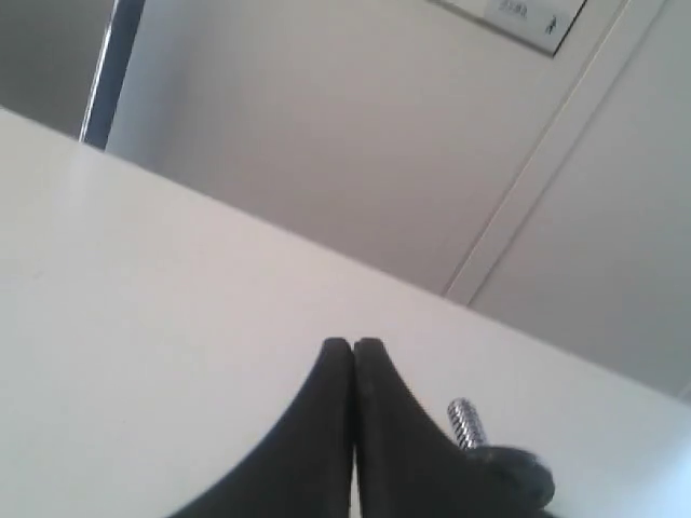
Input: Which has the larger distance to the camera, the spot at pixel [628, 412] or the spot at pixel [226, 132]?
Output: It's the spot at pixel [226, 132].
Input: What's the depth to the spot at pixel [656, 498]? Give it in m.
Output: 0.527 m, roughly.
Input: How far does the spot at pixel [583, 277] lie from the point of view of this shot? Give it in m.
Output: It's 1.044 m away.
